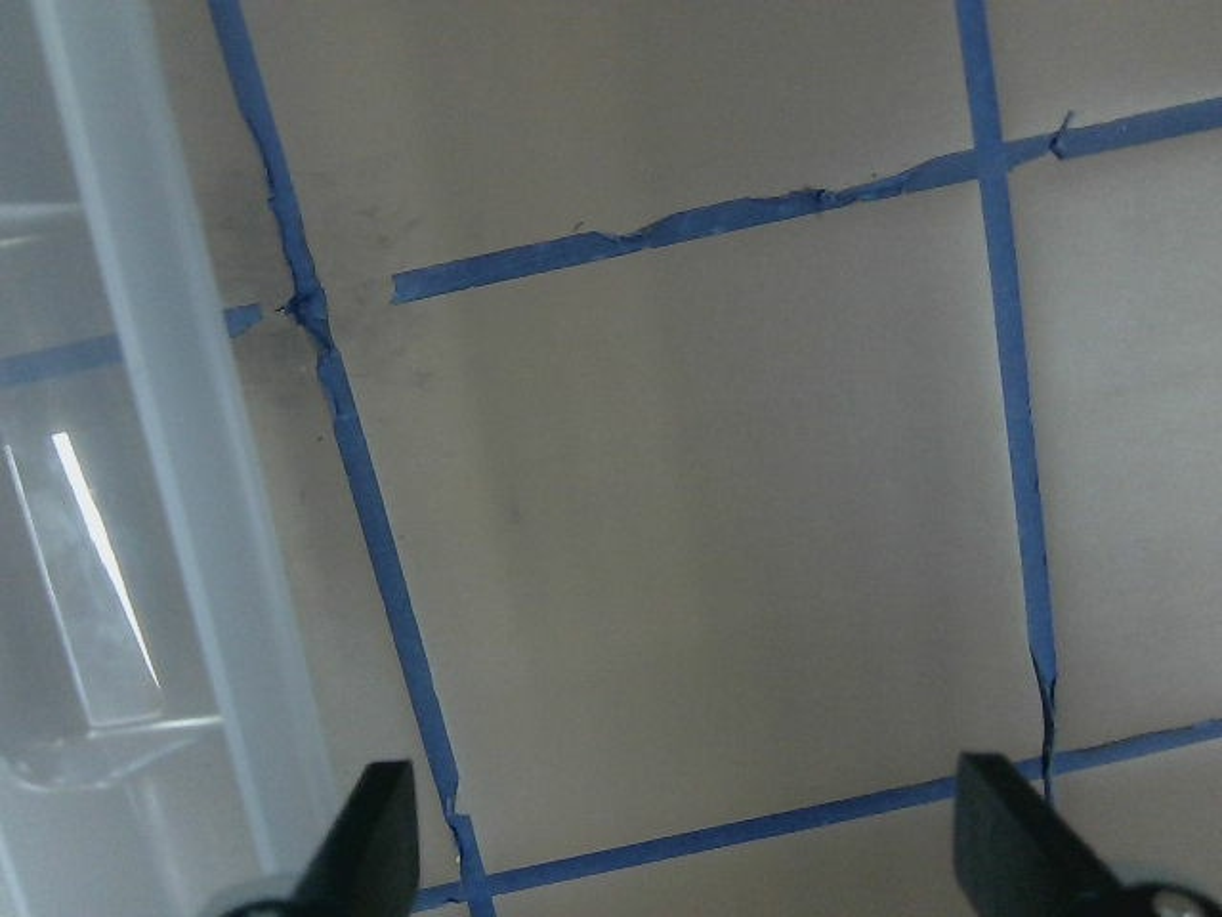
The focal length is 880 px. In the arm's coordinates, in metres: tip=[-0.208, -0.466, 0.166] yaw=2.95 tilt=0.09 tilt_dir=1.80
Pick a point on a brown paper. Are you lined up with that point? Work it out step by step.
Brown paper: pixel (726, 478)
Going straight down, the gripper lands at: (631, 534)
Offset right in the picture ~ 0.036 m
Offset up in the picture ~ 0.021 m
Picture right, in the arm's axes = (cos(yaw), sin(yaw)) = (cos(2.95), sin(2.95)) = (-0.982, 0.190)
Picture up, in the arm's axes = (-sin(yaw), cos(yaw)) = (-0.190, -0.982)
Move = offset right * picture right + offset up * picture up = 0.036 * (-0.982, 0.190) + 0.021 * (-0.190, -0.982) = (-0.039, -0.014) m
New position = tip + move = (-0.208, -0.466) + (-0.039, -0.014) = (-0.247, -0.480) m
Length of the move = sqrt((-0.039)**2 + (-0.014)**2) = 0.041 m
Lined up (within 0.02 m)? 0.041 >= 0.02, so no
